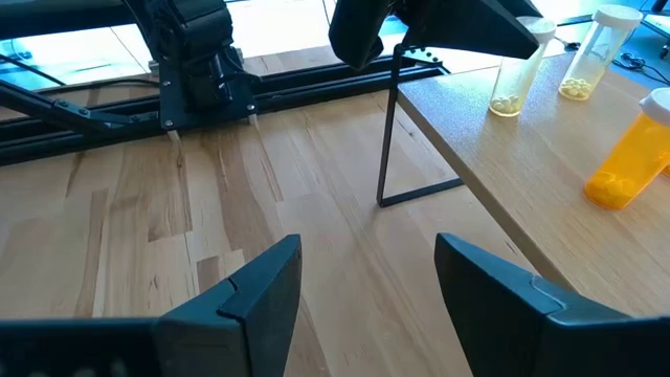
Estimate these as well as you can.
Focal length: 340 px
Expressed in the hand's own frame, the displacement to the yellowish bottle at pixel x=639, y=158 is 137 mm right, 11 mm up and 66 mm forward.
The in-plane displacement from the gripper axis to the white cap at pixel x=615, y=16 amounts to 168 mm right and 84 mm up.
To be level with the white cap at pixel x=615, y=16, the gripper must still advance 150 mm.
